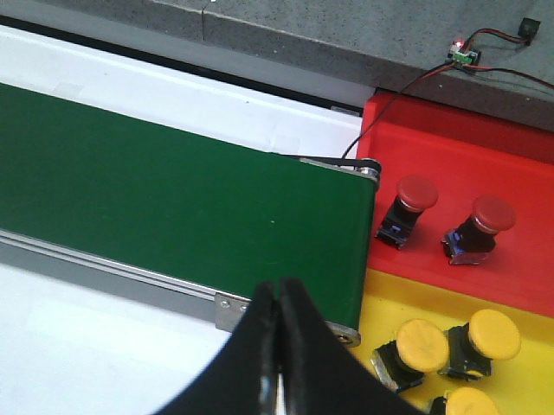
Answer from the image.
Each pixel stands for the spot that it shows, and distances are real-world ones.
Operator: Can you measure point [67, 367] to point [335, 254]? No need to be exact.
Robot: 0.23 m
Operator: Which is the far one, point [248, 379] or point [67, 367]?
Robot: point [67, 367]
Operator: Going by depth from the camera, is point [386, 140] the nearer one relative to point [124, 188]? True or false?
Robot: false
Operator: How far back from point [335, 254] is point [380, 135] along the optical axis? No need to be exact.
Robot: 0.19 m
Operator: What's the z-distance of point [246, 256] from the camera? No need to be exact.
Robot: 0.34 m
